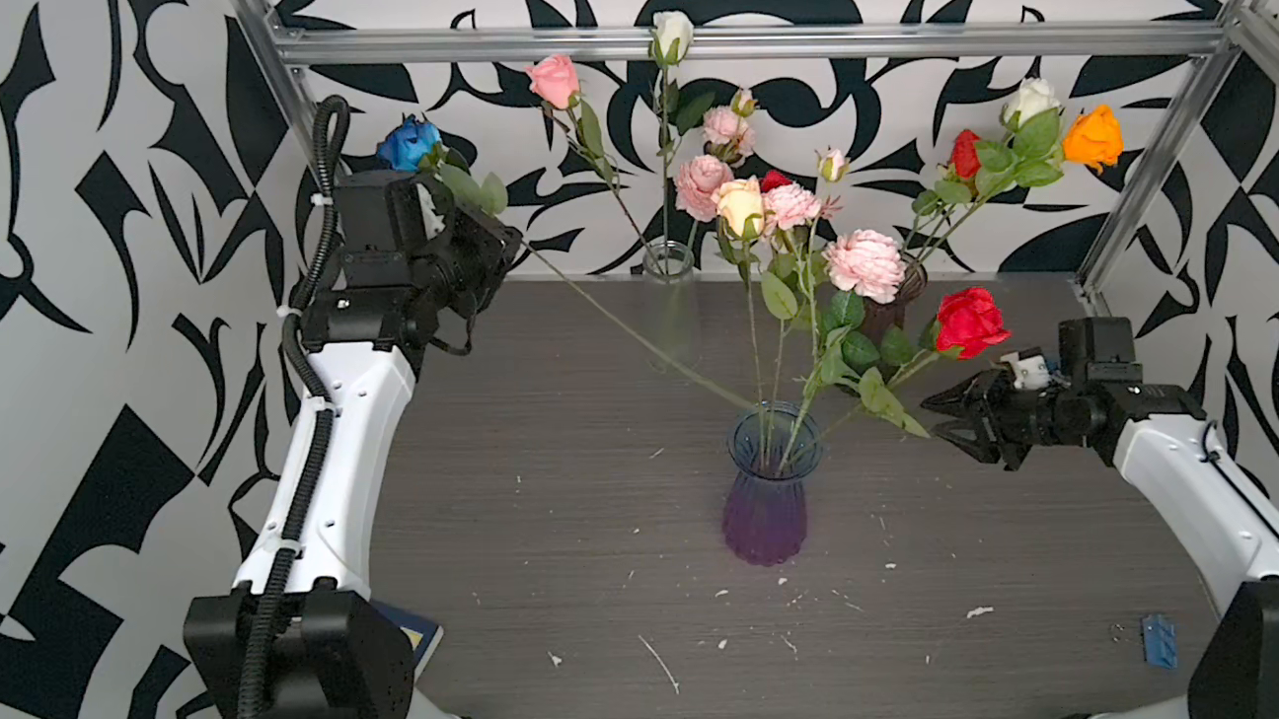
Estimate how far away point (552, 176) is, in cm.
113.6
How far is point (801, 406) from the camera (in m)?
0.793
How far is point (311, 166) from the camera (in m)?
1.081
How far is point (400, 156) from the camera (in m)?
0.761
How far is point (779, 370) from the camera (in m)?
0.799
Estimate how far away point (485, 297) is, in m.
0.726
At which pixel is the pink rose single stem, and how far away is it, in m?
(582, 125), 0.886 m
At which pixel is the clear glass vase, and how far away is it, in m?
(671, 300), 1.047 m
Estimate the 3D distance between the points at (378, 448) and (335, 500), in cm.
5.8
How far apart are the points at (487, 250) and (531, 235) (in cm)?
54.6
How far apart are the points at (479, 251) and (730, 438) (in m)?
0.317
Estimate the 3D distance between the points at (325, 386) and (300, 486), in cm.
7.9
